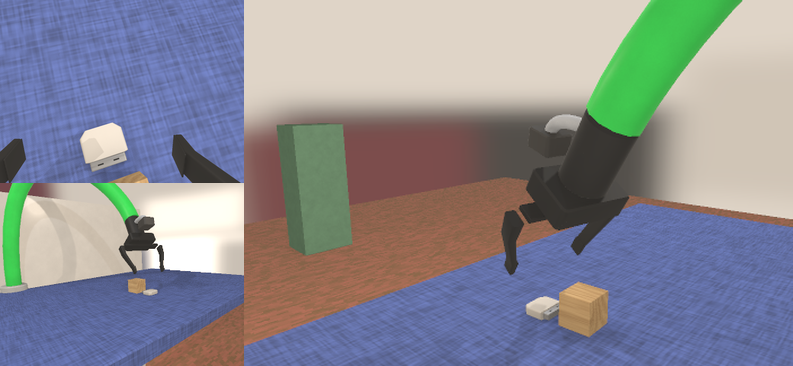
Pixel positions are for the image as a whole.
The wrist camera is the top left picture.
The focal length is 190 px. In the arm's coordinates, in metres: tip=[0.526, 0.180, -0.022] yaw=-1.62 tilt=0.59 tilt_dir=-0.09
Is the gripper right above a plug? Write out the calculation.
Plug: at (103, 146)
Going straight down, the gripper lands at: (102, 146)
Offset right in the picture ≈ 0.001 m
Offset up in the picture ≈ -0.001 m
Picture right, in the arm's axes = (cos(yaw), sin(yaw)) = (cos(-1.62), sin(-1.62)) = (-0.049, -0.999)
Picture up, in the arm's axes = (-sin(yaw), cos(yaw)) = (0.999, -0.049)
Move = offset right · picture right + offset up · picture up = 0.001 · (-0.049, -0.999) + (-0.001) · (0.999, -0.049) = (-0.001, -0.001) m
Goal = tip + move = (0.526, 0.180) + (-0.001, -0.001) = (0.525, 0.179) m
Length of the move = √((-0.001)² + (-0.001)²) = 0.001 m
Lined up (within 0.02 m)? 0.001 < 0.02, so yes
